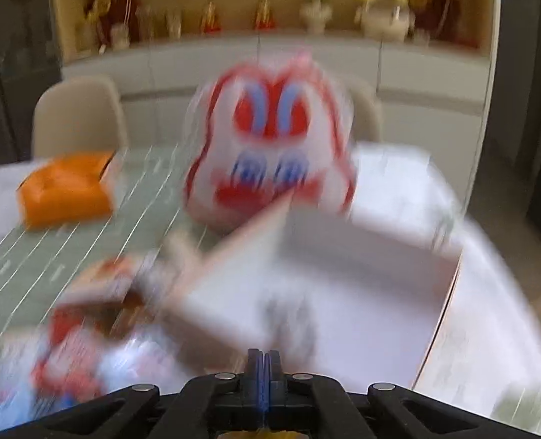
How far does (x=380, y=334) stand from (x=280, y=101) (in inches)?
10.30

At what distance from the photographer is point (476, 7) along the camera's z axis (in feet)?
3.612

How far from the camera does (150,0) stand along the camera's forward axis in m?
1.394

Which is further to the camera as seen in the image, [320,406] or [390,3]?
[390,3]

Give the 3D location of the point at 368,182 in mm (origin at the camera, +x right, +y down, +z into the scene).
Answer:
(156, -61, 581)

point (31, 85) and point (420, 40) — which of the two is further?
point (31, 85)

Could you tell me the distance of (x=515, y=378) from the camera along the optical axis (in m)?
0.264

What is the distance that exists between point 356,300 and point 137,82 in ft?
4.316

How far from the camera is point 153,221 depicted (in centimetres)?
50.8

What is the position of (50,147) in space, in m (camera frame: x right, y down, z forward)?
(-0.844, -0.307, 1.258)

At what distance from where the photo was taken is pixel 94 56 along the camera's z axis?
130.1cm

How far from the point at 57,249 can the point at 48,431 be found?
1.559 ft

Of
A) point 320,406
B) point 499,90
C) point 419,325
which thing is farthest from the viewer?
point 499,90

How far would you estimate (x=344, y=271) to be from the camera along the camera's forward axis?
392 millimetres

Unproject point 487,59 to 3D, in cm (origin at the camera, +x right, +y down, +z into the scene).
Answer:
(78.9, -61.3, 111.5)

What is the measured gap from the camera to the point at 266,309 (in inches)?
13.97

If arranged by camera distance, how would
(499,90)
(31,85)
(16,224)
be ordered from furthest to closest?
(499,90)
(31,85)
(16,224)

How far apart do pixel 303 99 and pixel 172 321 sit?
269mm

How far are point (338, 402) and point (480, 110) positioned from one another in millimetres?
1459

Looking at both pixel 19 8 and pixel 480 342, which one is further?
pixel 19 8

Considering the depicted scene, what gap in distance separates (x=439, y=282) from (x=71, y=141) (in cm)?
135.4

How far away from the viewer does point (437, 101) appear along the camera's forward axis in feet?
4.059

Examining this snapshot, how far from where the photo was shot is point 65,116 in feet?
4.080
